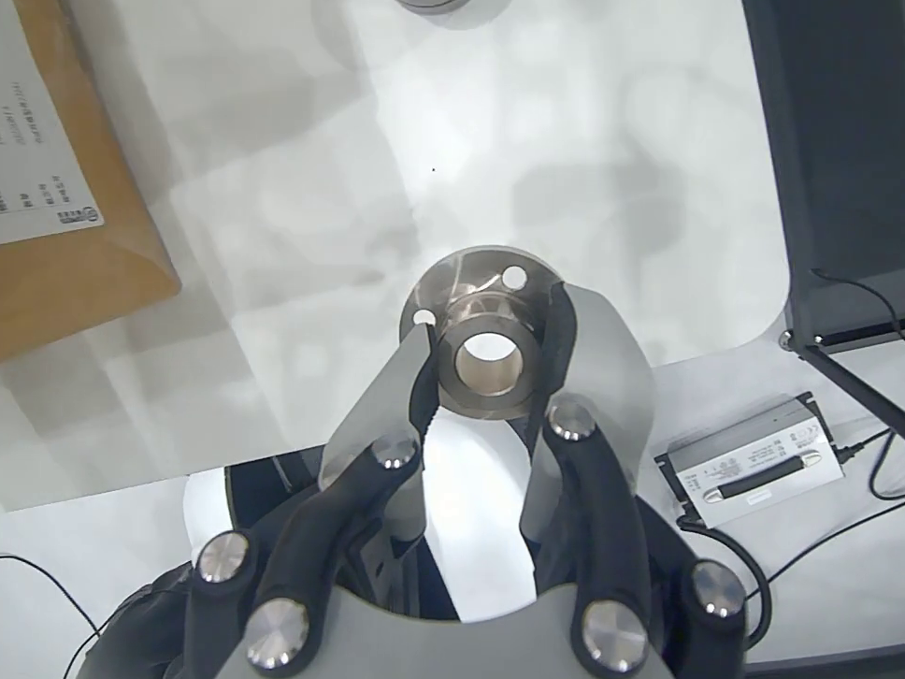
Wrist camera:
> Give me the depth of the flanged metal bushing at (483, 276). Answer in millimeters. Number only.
127
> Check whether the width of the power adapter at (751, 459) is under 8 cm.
No
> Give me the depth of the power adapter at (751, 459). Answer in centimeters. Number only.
74
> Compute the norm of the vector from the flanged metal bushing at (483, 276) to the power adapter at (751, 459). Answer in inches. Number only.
32
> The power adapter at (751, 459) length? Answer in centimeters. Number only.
26
